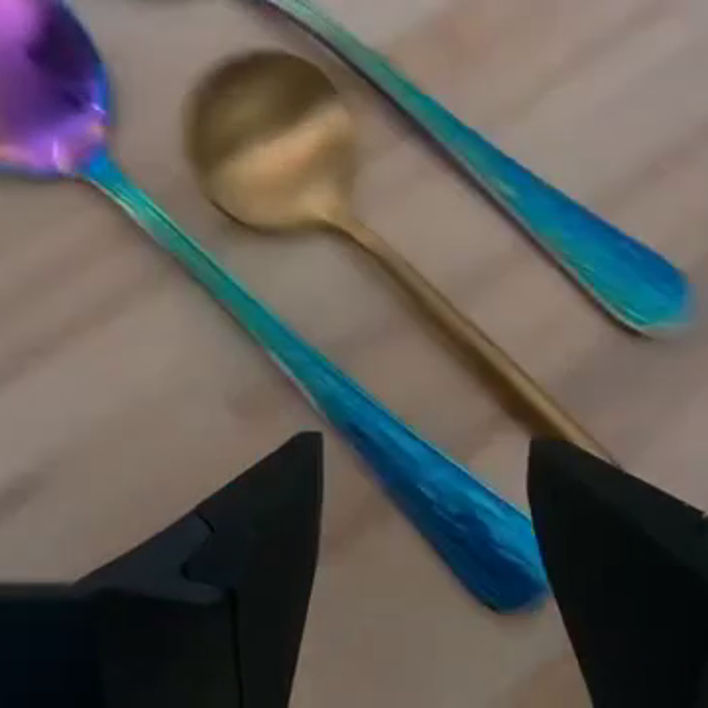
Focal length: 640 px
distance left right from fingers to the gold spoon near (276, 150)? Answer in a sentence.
With respect to the gripper tips, the lateral displacement of the gold spoon near (276, 150) is 3.2 cm left.
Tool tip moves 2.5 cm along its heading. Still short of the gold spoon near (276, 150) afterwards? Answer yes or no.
yes
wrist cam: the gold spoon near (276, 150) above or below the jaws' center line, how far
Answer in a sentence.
In the wrist camera image, the vertical offset of the gold spoon near (276, 150) from the gripper's pointing line is 5.1 cm up.
